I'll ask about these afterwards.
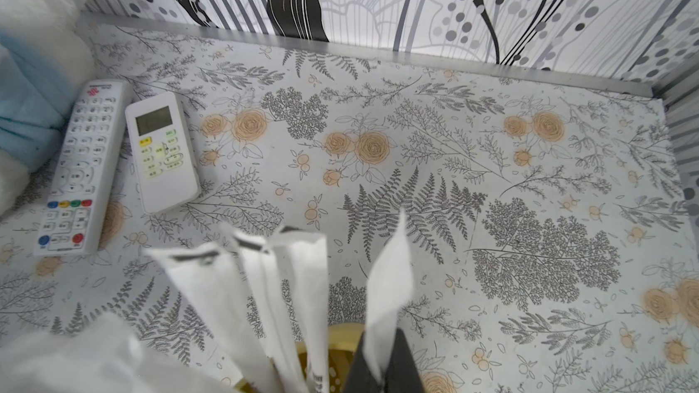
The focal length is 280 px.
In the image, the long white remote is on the left.
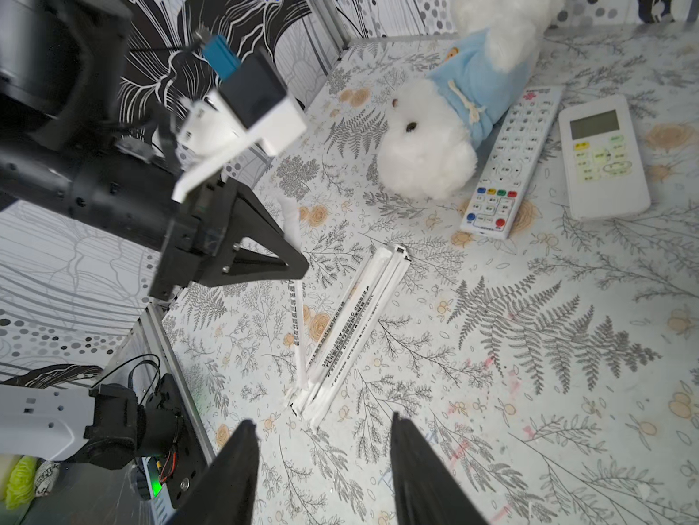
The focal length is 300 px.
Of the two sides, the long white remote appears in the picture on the right.
